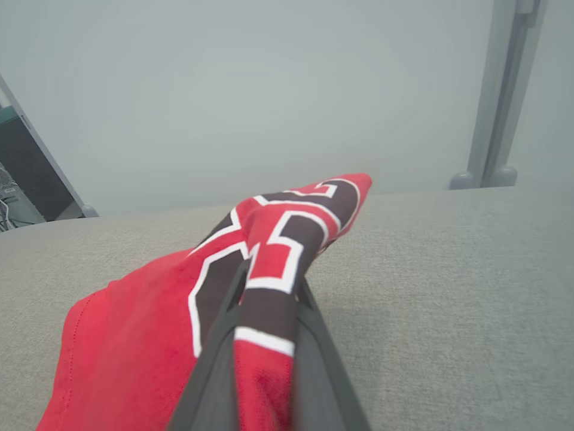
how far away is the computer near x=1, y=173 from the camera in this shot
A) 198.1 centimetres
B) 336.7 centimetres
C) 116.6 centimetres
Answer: C
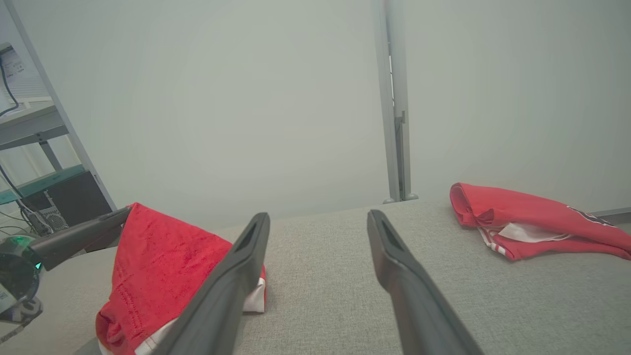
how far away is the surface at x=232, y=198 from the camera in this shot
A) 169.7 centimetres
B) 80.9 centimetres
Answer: B
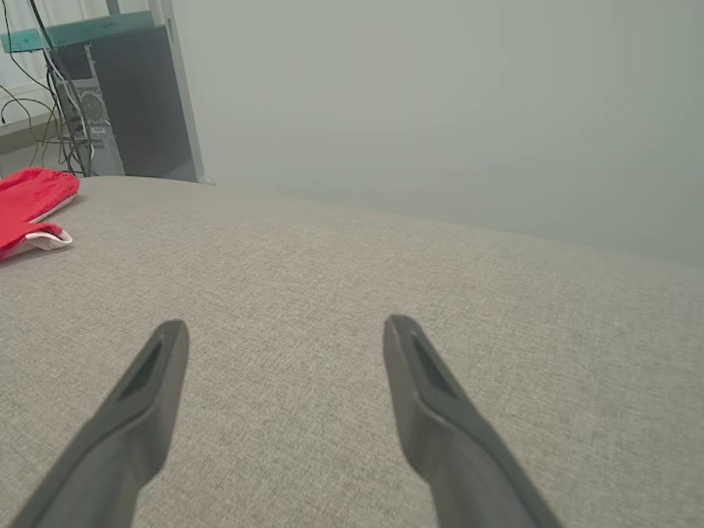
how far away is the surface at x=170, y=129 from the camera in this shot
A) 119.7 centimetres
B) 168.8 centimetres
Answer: B
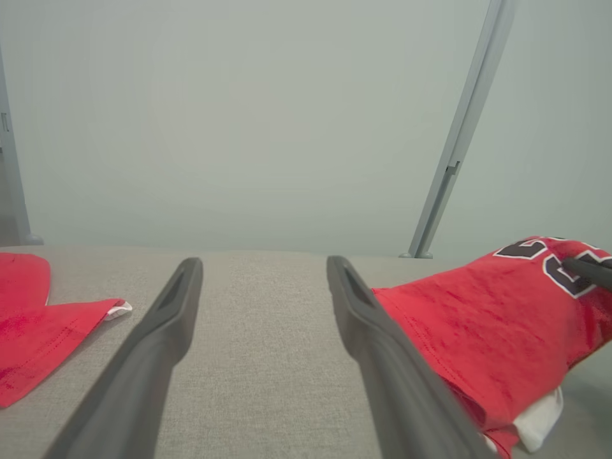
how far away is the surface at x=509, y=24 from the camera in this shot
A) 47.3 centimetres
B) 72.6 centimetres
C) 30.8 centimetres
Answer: B
